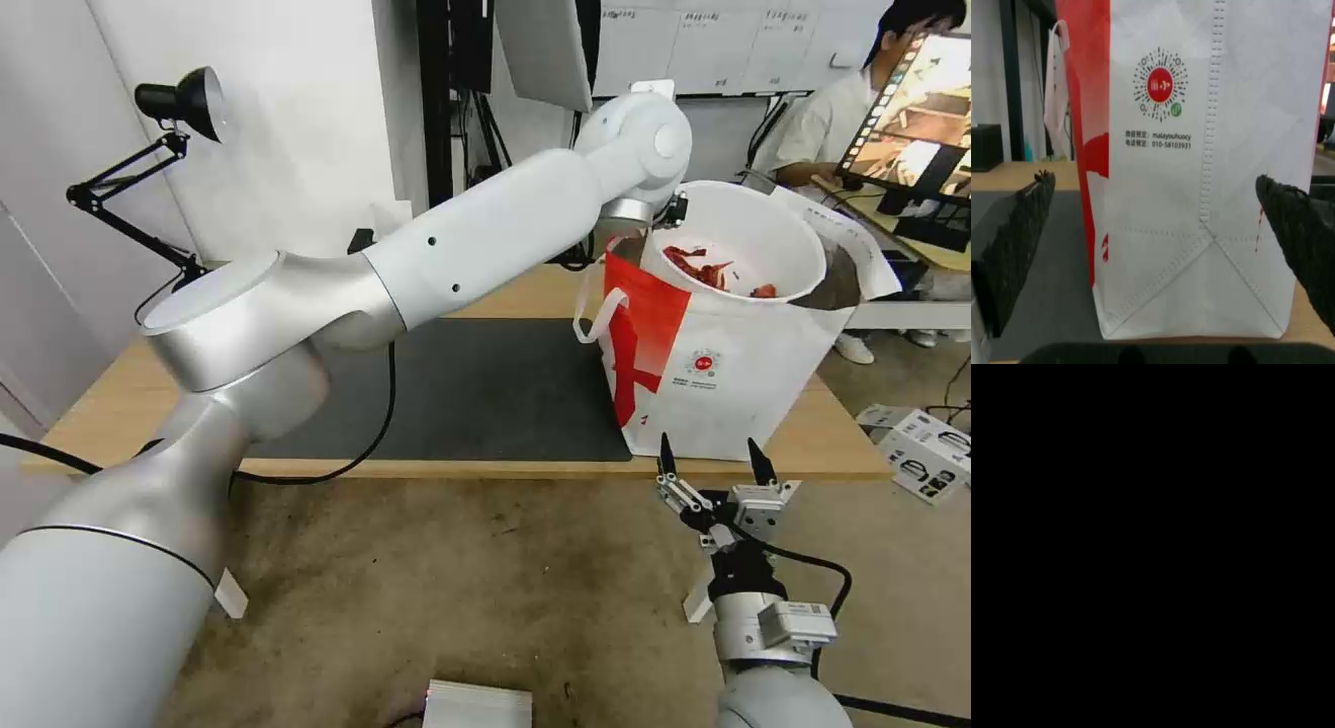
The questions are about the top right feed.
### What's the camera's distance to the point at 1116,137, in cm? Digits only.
22.6

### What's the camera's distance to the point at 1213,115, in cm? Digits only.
22.2

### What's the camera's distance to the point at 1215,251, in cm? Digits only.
23.4

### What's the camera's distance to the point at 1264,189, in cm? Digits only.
12.4

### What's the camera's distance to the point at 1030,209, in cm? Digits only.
10.1

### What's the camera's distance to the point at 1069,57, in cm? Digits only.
22.6

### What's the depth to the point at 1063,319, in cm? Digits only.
26.9

